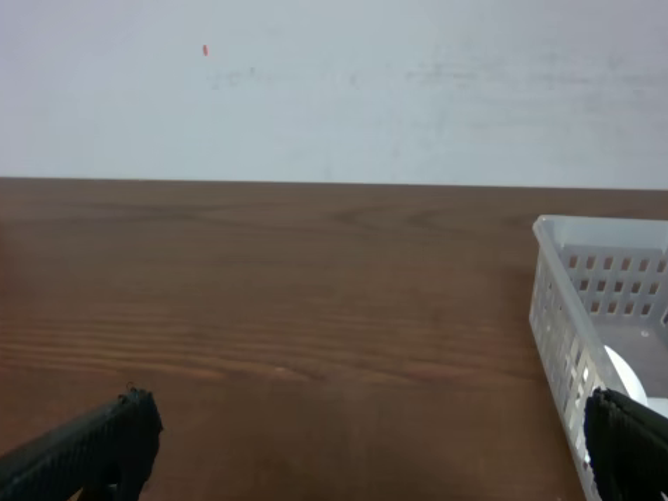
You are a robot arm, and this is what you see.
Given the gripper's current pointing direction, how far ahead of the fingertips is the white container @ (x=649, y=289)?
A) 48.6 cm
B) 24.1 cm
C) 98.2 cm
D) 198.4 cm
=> B
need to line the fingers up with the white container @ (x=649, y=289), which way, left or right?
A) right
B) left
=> A
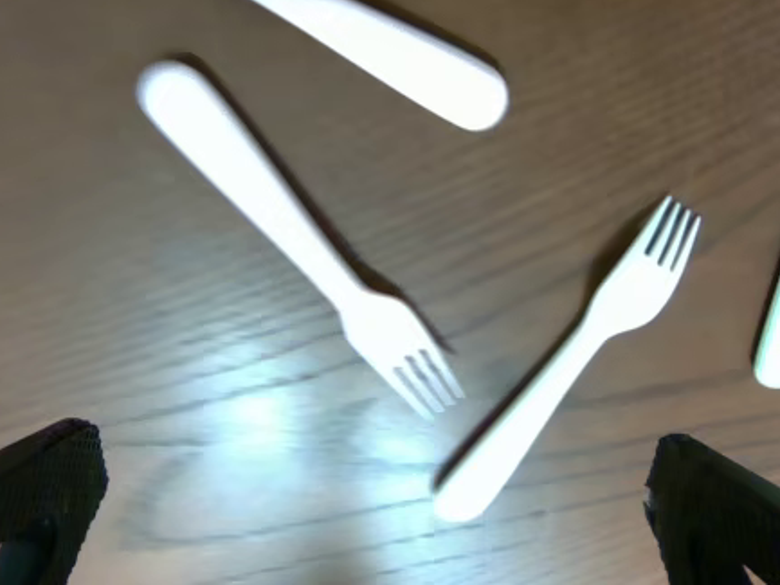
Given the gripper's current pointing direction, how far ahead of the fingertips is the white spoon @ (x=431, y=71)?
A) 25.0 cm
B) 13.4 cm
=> B
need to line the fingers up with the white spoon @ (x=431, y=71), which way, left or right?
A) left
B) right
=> B
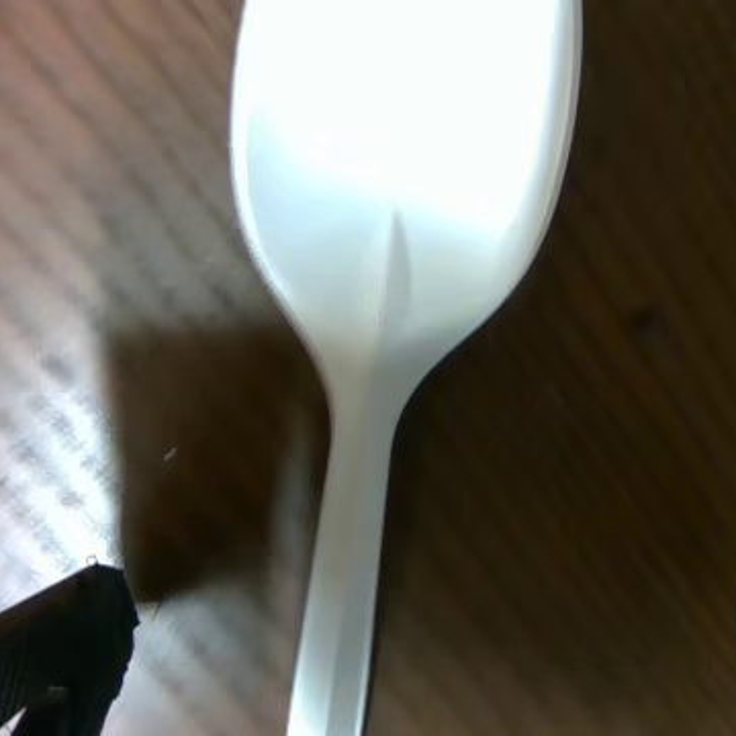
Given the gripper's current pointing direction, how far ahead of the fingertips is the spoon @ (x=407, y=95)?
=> 1.0 cm
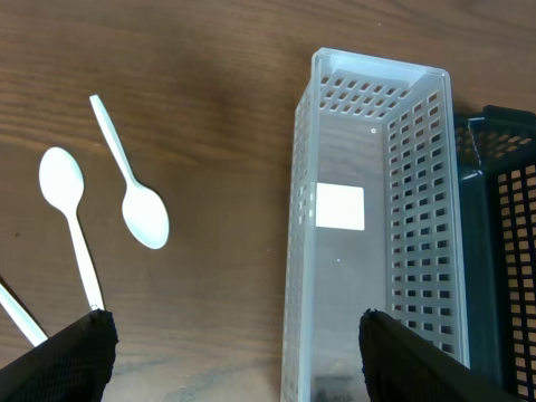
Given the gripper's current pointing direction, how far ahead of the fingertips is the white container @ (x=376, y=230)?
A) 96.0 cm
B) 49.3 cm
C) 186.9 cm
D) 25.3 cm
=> D
